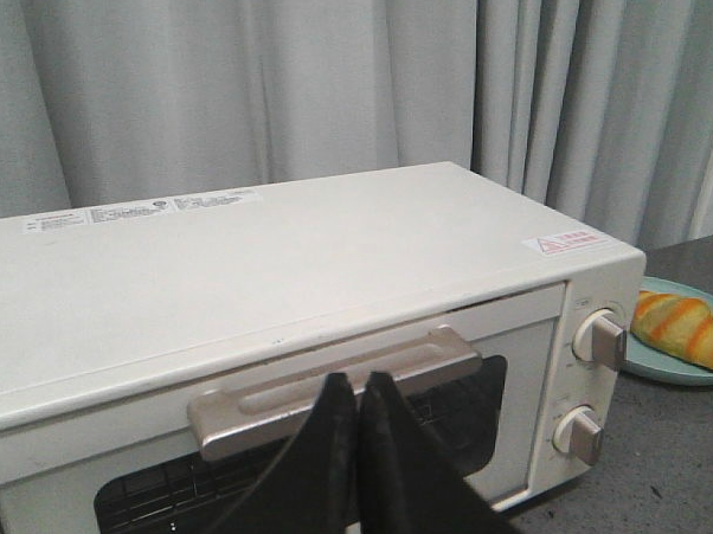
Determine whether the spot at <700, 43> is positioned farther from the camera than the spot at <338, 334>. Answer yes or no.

Yes

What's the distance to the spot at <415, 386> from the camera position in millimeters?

265 mm

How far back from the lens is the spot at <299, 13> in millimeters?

506 mm

